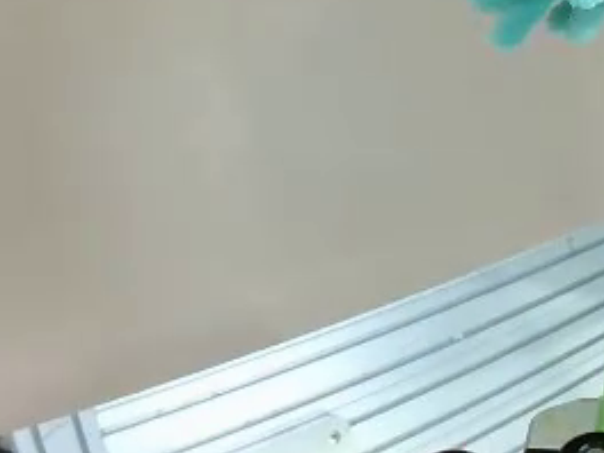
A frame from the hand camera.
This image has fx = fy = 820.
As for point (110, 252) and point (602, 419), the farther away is point (110, 252).
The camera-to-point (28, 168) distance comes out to 44 cm.
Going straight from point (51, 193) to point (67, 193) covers 1 cm.
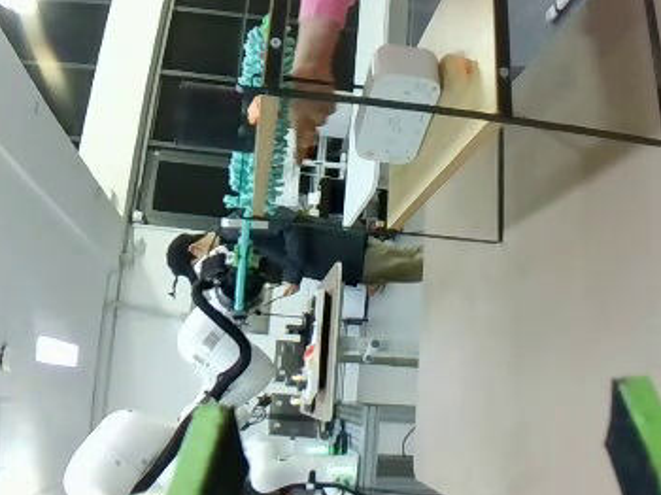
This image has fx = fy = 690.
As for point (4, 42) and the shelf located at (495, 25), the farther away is point (4, 42).
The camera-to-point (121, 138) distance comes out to 504 cm.
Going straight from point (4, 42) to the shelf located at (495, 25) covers 305 cm.
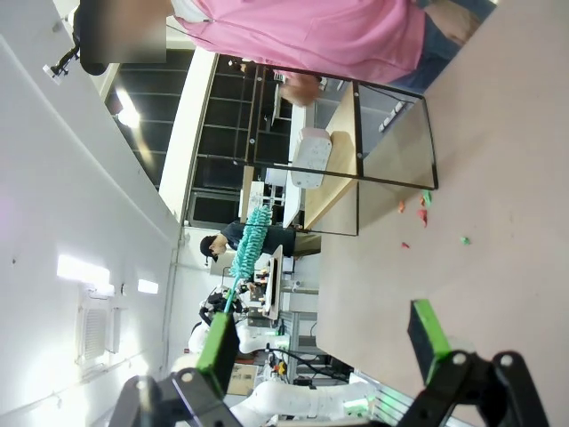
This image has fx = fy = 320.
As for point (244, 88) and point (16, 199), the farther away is point (244, 88).
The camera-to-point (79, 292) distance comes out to 240 cm.
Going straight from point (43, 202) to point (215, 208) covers 341 cm.
